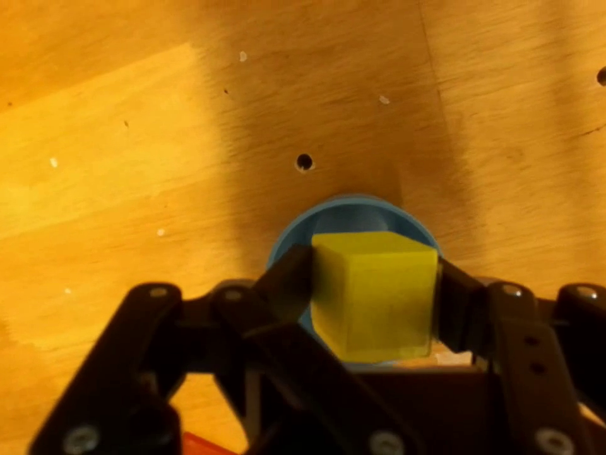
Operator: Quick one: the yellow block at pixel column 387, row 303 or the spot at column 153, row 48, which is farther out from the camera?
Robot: The spot at column 153, row 48
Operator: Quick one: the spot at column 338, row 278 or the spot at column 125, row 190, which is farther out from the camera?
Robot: The spot at column 125, row 190
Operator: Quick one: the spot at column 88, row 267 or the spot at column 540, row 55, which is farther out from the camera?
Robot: The spot at column 88, row 267
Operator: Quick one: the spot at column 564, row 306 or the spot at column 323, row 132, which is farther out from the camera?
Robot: The spot at column 323, row 132
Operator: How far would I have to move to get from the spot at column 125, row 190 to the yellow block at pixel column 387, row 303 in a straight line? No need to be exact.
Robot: About 21 cm
